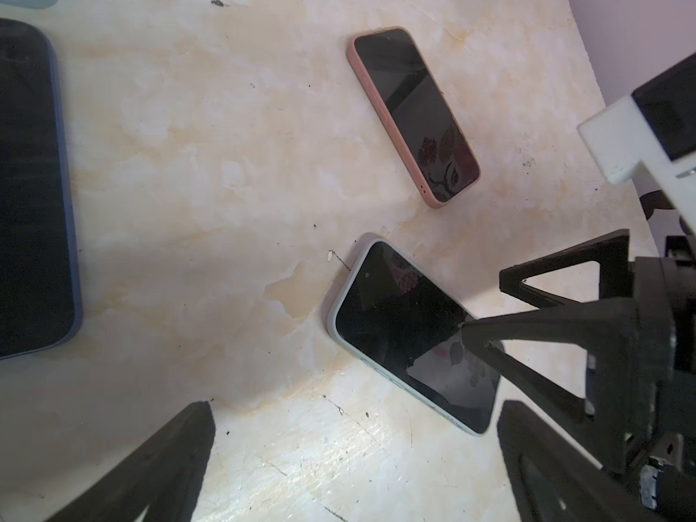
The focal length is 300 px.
In this picture, how far from the camera is the spot at [20, 296], in inches? A rough figure will do. Answer: Measured from the camera, the spot at [20, 296] is 5 inches away.
Along the viewing direction, how far away is the spot at [246, 425], in inches? A rough figure will do. Answer: From the lens, the spot at [246, 425] is about 7 inches away.
How much distance separates the camera from the spot at [134, 132], in inches? A rough figure will do. Answer: The spot at [134, 132] lies at roughly 7 inches from the camera.
What's the distance to the spot at [103, 109] from the camera position, in inches? A rough figure will do. Answer: The distance from the camera to the spot at [103, 109] is 6 inches.
How far away does the spot at [159, 396] sit from the point where this was shot, in inches? A rough figure will do. Answer: From the viewpoint of this photo, the spot at [159, 396] is 6 inches away.
Order the spot at [154, 20] and the spot at [370, 53] by distance to the camera: which is closest? Answer: The nearer to the camera, of the spot at [154, 20] and the spot at [370, 53], is the spot at [154, 20].
